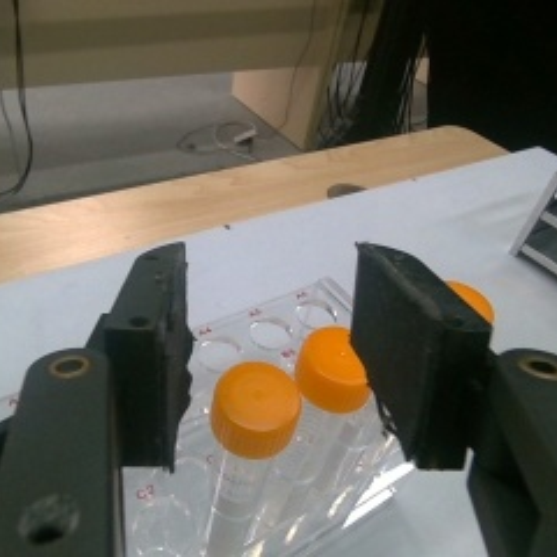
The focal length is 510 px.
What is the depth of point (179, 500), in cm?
14.9
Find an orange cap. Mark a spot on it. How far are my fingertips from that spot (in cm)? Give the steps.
Where the fingertips would meet: pixel (265, 287), depth ≈ 11.2 cm
Orange cap: pixel (330, 377), depth ≈ 12.5 cm
Forward = object depth - fingertip depth = 12.5 - 11.2 = 1.3 cm
Right of the fingertips ≈ 1.8 cm
Down from the fingertips ≈ 2.2 cm
Straight-line distance = √(forward² + right² + down²) = √(1.3² + 1.8² + 2.2²) = 3.1 cm
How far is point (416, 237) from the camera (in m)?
0.390
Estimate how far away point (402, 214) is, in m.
0.413
